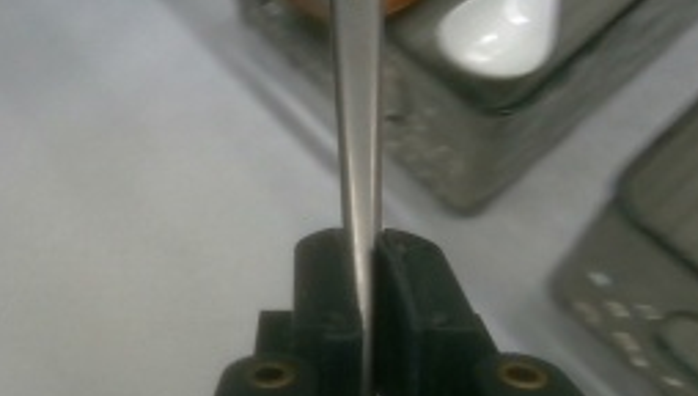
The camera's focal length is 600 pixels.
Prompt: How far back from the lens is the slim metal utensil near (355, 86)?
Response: The estimated depth of the slim metal utensil near (355, 86) from the camera is 96 mm.

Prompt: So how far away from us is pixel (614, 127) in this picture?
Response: The distance between the lens and pixel (614, 127) is 249 mm.

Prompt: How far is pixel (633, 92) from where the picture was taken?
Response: The camera sees pixel (633, 92) at a depth of 255 mm.

